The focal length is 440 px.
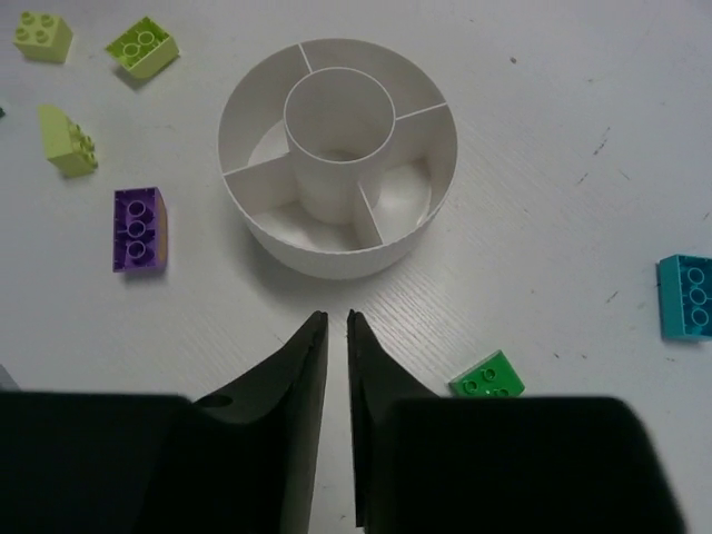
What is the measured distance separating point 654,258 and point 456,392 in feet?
0.672

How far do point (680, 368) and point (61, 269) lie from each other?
0.483 metres

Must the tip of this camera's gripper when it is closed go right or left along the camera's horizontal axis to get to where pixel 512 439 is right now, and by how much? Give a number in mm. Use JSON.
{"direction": "right", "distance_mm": 18}

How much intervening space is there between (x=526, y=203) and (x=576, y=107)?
11.0 centimetres

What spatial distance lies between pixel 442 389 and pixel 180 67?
13.72 inches

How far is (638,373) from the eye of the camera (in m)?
0.332

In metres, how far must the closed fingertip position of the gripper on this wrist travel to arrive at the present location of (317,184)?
0.134

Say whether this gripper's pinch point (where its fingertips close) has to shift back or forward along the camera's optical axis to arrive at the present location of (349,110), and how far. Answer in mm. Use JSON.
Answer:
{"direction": "forward", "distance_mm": 129}

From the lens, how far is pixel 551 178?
370 millimetres

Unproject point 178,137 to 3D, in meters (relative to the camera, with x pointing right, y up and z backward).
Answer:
(-0.148, 0.114, -0.361)

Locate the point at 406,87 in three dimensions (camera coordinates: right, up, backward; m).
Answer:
(0.034, 0.128, -0.297)

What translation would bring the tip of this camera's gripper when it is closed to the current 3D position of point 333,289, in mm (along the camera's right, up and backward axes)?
(-12, 4, -187)

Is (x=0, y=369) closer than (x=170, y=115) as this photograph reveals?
Yes

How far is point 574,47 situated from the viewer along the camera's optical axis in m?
0.405

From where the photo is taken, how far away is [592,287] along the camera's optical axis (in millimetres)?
348

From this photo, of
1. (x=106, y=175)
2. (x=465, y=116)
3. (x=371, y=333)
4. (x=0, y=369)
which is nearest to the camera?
(x=371, y=333)

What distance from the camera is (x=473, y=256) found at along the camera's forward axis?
13.74 inches

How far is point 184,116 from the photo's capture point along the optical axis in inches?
14.43

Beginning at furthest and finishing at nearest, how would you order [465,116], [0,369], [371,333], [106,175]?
[465,116] > [106,175] > [0,369] > [371,333]

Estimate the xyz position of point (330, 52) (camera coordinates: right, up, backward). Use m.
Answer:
(-0.017, 0.149, -0.292)

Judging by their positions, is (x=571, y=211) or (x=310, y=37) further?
(x=310, y=37)

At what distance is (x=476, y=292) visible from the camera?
0.342m

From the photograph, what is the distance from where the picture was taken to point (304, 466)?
9.9 cm

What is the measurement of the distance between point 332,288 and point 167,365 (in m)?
0.133

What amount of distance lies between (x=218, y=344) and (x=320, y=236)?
11.0cm

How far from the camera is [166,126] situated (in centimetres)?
36.3
